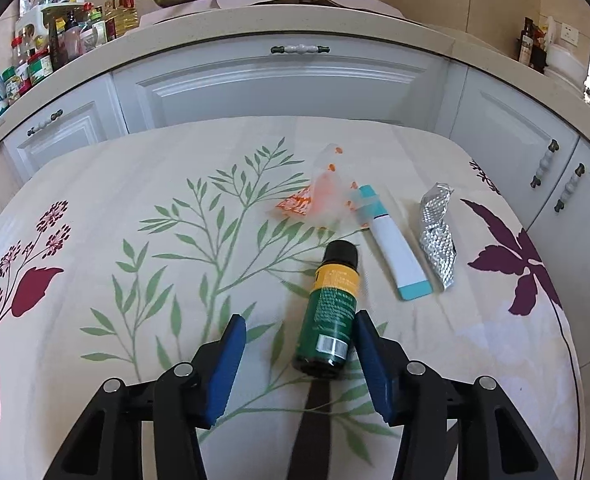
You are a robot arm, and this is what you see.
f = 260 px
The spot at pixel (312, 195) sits 0.180m from the camera.
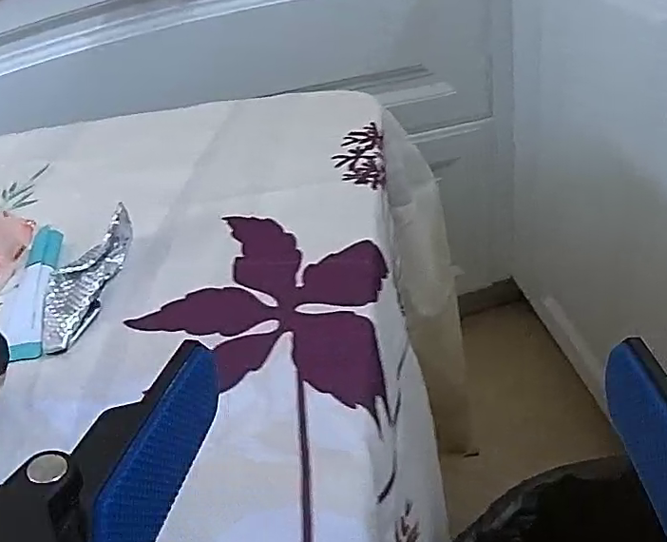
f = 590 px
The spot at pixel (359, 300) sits 0.233m from the camera.
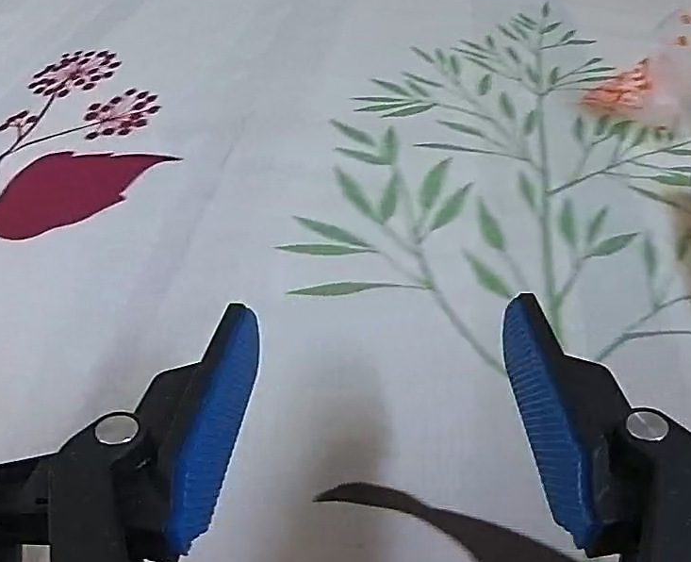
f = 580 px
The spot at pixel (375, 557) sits 0.125m from the camera.
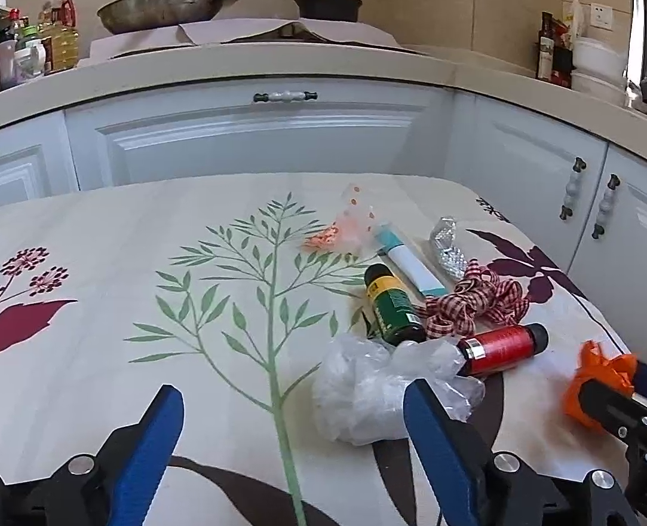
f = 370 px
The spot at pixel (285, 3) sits 0.974m from the camera.
